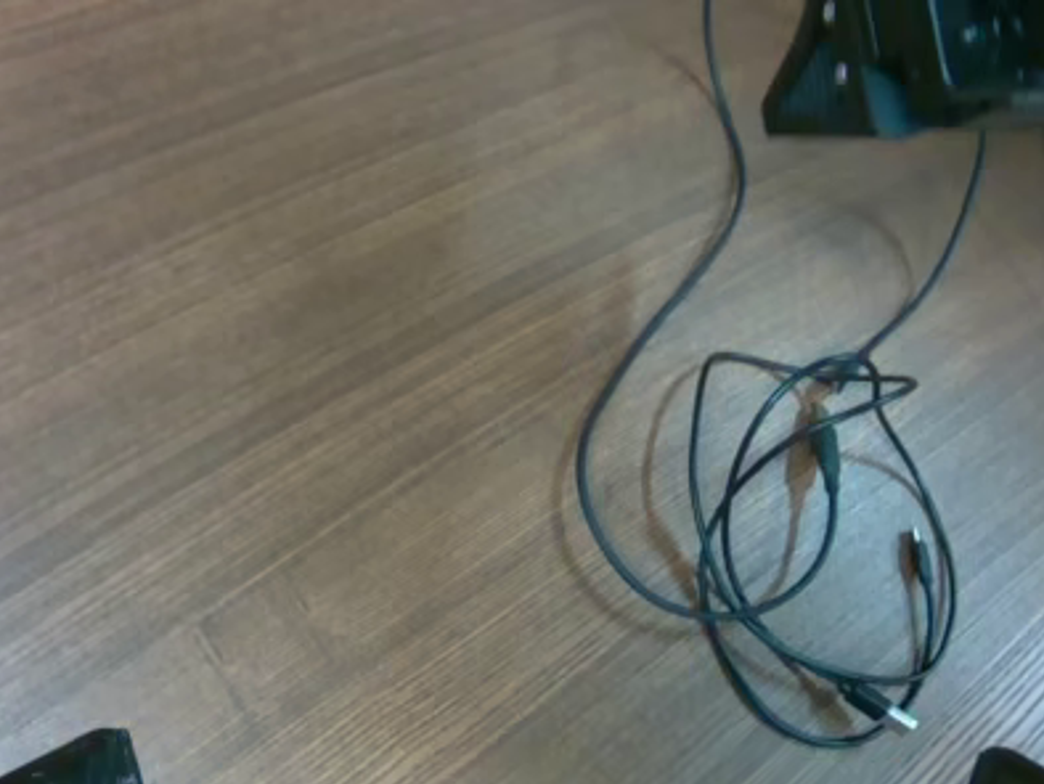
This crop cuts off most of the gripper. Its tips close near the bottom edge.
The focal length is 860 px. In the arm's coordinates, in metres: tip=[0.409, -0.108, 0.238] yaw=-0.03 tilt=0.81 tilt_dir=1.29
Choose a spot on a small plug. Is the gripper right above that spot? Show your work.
Small plug: pixel (865, 697)
Where the gripper would land: (392, 766)
Offset right in the image ≈ 0.211 m
Offset up in the image ≈ 0.032 m
Image right, in the arm's axes = (cos(yaw), sin(yaw)) = (cos(-0.03), sin(-0.03)) = (1.000, -0.030)
Image up, in the arm's axes = (-sin(yaw), cos(yaw)) = (0.030, 1.000)
Move = offset right · image right + offset up · image up = 0.211 · (1.000, -0.030) + 0.032 · (0.030, 1.000) = (0.212, 0.026) m
Goal = tip + move = (0.409, -0.108) + (0.212, 0.026) = (0.621, -0.082) m
Distance to move = √(0.212² + 0.026²) = 0.214 m
Lined up (within 0.02 m)? 0.214 ≥ 0.02, so no
